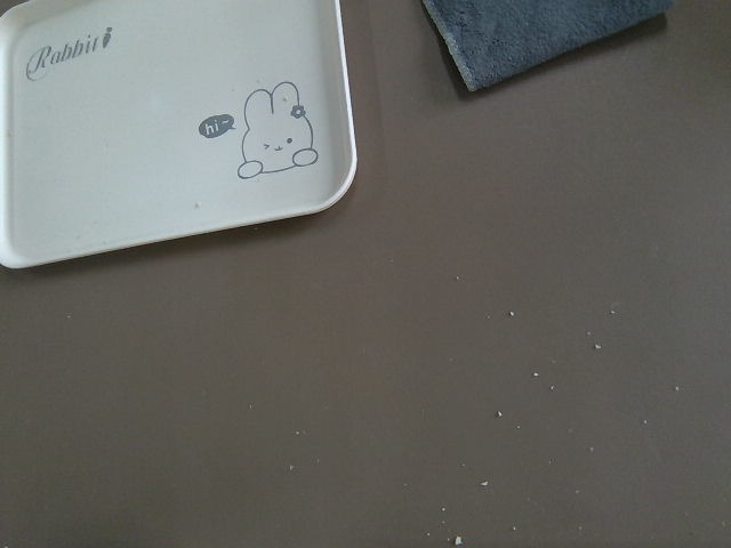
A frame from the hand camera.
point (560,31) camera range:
31.1 centimetres
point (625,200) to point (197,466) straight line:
32.0 centimetres
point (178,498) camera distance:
35.9 centimetres
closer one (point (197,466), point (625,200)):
point (625,200)
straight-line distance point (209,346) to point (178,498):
10.5 centimetres
